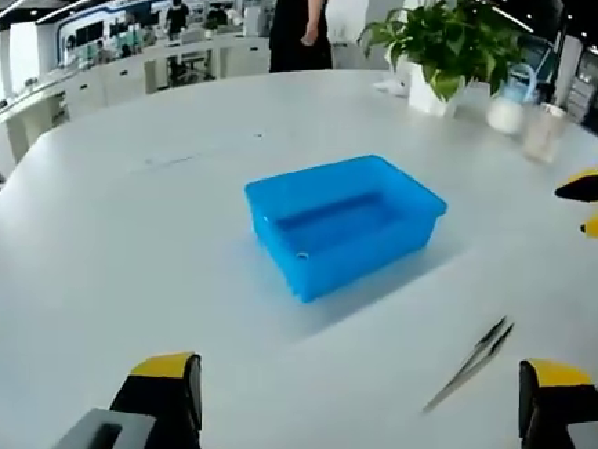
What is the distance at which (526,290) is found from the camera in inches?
9.17

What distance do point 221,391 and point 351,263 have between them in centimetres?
14.8

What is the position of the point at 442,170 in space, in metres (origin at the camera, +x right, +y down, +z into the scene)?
(0.228, -0.087, 0.422)

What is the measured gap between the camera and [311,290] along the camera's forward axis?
23.6 cm

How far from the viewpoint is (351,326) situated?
22.5 cm

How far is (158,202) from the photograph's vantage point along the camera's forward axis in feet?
1.180

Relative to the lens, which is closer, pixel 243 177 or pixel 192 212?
pixel 192 212

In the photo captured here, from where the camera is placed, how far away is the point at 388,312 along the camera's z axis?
0.763 ft

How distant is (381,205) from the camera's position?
0.345 m

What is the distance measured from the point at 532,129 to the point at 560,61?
1551mm

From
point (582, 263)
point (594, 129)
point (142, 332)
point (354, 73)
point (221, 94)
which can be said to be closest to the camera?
point (142, 332)

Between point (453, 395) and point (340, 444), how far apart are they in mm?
92

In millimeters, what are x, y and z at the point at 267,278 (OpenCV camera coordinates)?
(-30, 49, 267)

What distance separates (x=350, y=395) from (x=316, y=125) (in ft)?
1.602

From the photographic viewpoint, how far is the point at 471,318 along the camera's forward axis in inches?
8.61

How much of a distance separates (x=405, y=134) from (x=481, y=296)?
1.275 feet

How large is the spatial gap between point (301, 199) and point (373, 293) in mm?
129

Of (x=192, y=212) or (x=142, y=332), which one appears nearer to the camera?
(x=142, y=332)

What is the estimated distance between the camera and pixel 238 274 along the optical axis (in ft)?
0.888

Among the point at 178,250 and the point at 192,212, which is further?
the point at 192,212

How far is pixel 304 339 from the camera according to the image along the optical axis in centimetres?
21.9

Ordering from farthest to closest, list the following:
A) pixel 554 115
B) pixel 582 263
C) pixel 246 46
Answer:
pixel 246 46, pixel 554 115, pixel 582 263

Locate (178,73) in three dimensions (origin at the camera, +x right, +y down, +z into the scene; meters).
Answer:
(-1.934, -2.196, 3.739)
